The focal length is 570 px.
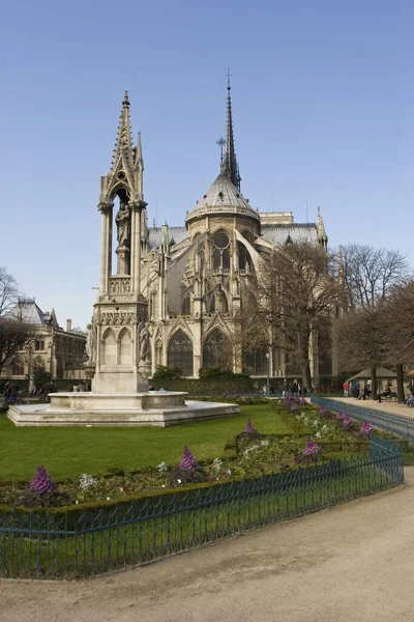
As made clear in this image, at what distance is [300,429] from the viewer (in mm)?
16406

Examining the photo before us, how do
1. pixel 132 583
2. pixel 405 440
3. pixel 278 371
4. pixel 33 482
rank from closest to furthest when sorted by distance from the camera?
pixel 132 583 < pixel 33 482 < pixel 405 440 < pixel 278 371

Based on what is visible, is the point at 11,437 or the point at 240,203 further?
the point at 240,203

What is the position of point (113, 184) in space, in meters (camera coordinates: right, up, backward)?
(-3.54, 4.79, -21.50)

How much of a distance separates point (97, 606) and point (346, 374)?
50.7 metres

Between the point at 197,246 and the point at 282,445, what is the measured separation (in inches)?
2081

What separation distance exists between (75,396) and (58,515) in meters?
13.3

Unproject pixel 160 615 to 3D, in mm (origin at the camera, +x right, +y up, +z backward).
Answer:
(-395, -2604, -4875)

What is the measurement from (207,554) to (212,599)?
1.34 m

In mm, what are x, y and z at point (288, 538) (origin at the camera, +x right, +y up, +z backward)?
(1009, -2823, -7066)

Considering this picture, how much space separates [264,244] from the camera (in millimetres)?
67062

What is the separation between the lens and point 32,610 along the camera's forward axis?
5.02 meters

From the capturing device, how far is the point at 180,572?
5.90 metres

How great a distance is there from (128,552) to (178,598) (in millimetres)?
1192

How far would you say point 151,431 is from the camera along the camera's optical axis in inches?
663

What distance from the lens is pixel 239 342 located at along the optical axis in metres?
42.7

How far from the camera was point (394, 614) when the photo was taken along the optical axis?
4832mm

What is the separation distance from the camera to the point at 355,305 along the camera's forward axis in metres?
47.5

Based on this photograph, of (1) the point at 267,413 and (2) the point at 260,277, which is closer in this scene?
(1) the point at 267,413

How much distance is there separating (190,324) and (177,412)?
3754 centimetres

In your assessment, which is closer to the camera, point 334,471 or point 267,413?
point 334,471

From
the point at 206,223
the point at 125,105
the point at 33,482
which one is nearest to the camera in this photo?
the point at 33,482

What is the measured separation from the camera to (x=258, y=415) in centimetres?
2491
